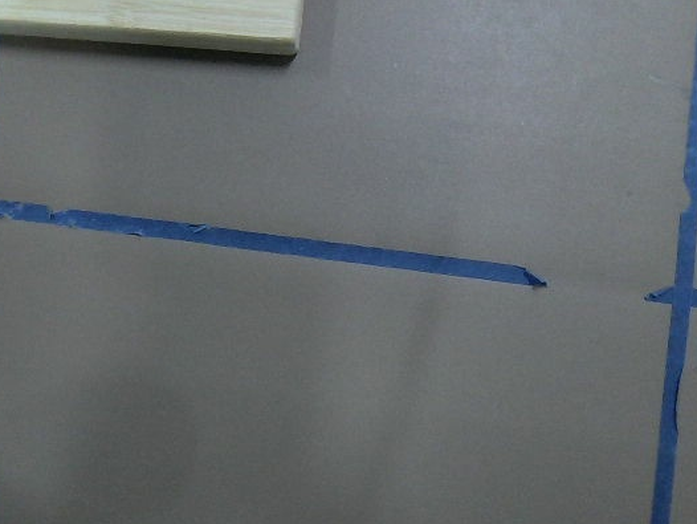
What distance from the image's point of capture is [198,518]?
0.319m

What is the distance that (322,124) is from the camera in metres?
0.339

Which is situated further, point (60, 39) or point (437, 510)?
point (60, 39)

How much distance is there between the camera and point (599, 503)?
12.56 inches

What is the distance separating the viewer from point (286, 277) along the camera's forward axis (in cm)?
33.1

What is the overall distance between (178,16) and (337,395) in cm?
22.0

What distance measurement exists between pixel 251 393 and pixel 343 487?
0.069 meters

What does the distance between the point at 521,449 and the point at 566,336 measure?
0.211 feet

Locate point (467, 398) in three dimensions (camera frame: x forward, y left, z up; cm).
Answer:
(32.4, -6.3, -7.2)

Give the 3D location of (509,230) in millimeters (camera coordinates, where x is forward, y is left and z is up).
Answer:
(333, -87, 17)

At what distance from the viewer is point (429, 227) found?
333mm

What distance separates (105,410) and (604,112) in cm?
31.5

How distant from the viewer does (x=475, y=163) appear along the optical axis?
0.337 m

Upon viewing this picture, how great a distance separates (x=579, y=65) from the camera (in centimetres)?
34.2

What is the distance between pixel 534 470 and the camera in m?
0.321

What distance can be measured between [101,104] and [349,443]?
23.0 centimetres

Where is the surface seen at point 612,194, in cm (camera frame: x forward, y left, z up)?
(33.5, -14.4, 3.7)

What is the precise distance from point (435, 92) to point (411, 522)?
23.1 centimetres

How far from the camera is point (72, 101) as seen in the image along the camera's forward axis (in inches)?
13.39

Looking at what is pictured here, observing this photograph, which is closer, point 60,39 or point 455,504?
point 455,504
